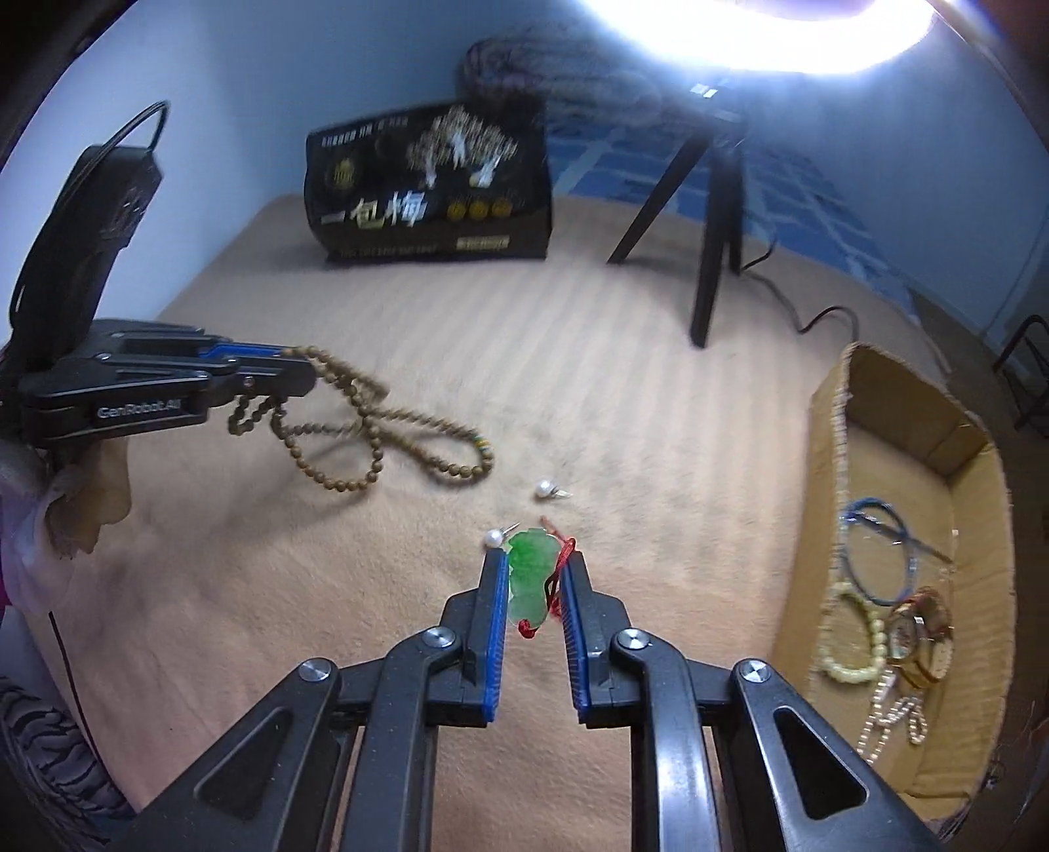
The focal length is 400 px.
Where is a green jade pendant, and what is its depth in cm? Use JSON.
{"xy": [533, 548], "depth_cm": 12.4}
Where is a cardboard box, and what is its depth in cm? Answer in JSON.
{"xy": [865, 406], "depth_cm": 20.9}
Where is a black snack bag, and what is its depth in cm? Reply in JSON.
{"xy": [442, 181], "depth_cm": 28.8}
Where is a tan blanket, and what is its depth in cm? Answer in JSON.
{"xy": [238, 569], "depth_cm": 19.3}
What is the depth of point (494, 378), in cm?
26.1
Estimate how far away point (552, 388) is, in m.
0.254
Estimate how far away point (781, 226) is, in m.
0.429
